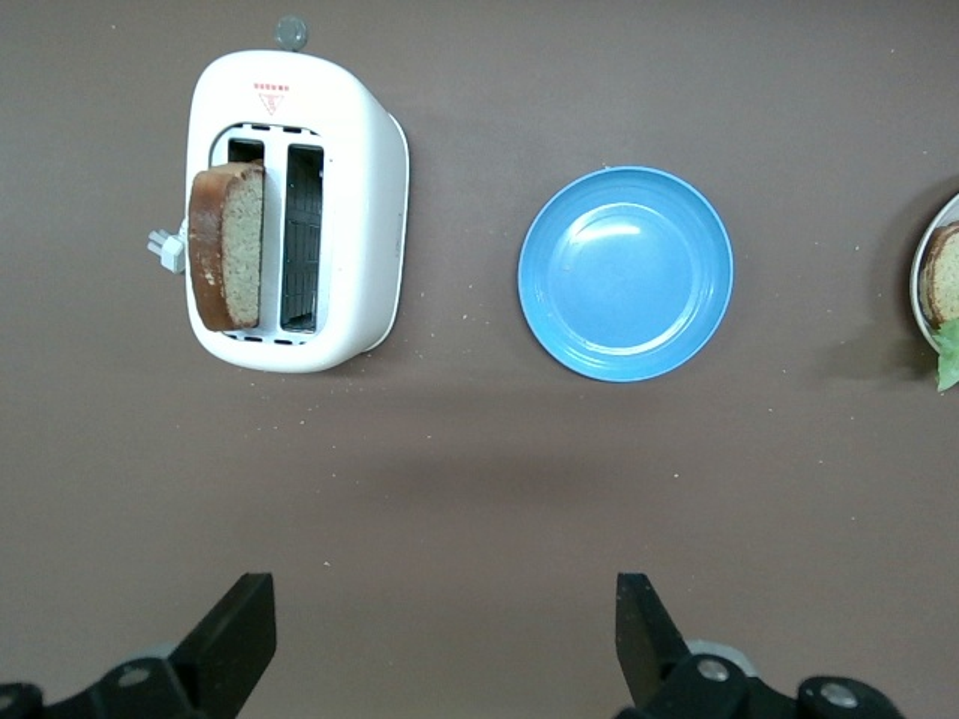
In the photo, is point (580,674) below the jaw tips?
yes
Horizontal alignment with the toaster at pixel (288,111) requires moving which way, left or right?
left
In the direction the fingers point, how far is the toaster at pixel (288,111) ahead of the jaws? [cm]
about 24.4 cm
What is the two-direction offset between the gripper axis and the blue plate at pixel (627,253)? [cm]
right by 14.5 cm, then up by 13.5 cm
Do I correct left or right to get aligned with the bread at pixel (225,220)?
left
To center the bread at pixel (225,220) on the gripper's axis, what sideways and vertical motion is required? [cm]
left by 14.3 cm, then up by 13.2 cm
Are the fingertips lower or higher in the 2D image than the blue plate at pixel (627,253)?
lower
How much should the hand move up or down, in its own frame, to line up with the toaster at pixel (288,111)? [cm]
up by 21.4 cm
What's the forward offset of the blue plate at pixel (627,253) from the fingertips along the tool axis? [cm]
about 40.1 cm
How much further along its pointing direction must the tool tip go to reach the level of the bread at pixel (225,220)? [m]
about 0.189 m
